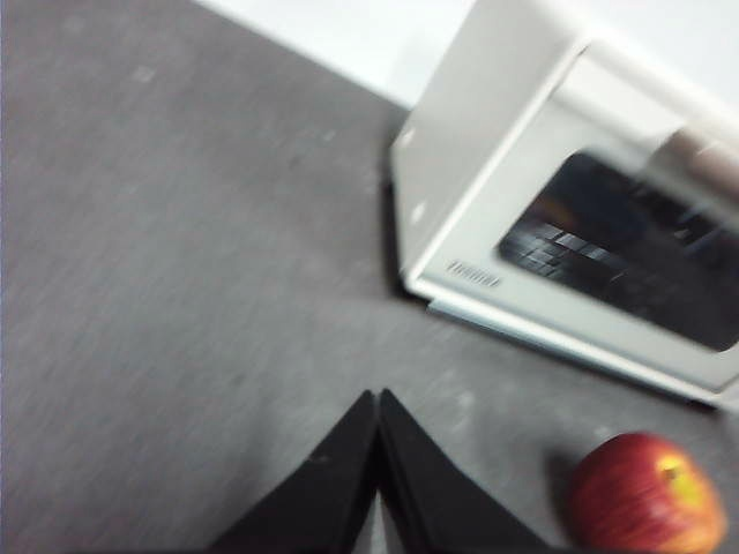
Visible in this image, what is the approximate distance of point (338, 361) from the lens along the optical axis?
1.044ft

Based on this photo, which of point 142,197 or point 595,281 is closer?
point 142,197

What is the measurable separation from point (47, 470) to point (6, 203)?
16.3 centimetres

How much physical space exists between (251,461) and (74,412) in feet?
0.258

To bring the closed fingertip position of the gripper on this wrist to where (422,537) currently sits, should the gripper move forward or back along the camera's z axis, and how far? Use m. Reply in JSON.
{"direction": "back", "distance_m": 0.056}

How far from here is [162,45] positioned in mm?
523

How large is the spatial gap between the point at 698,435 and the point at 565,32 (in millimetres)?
364

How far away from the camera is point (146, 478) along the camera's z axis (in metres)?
0.220

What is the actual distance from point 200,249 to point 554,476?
266mm

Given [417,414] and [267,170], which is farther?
[267,170]

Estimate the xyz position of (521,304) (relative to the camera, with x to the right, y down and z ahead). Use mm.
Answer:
(103, 19, 379)

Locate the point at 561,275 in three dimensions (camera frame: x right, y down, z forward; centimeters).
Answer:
(12.7, -0.2, 36.3)

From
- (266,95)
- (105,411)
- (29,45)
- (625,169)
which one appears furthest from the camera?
(266,95)

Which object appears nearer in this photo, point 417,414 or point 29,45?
point 417,414

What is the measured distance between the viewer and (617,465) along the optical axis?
0.962 feet

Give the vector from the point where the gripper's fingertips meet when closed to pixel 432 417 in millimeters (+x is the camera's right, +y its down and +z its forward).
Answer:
(32, 56, 198)

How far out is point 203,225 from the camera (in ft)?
1.155

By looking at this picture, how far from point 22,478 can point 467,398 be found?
24.4cm

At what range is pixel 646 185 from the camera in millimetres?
315

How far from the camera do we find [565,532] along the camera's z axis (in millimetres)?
305

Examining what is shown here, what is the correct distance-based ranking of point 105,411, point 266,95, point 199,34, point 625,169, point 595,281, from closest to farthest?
point 105,411 → point 625,169 → point 595,281 → point 266,95 → point 199,34

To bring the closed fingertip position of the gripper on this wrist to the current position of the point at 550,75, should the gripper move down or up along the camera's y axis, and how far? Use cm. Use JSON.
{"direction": "up", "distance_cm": 13.5}

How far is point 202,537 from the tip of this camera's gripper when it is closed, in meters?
0.138

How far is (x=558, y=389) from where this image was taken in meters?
0.404

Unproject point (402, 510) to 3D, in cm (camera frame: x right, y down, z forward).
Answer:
(0.4, 3.5, 7.9)

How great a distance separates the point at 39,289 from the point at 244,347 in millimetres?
103

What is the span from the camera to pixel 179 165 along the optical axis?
390 millimetres
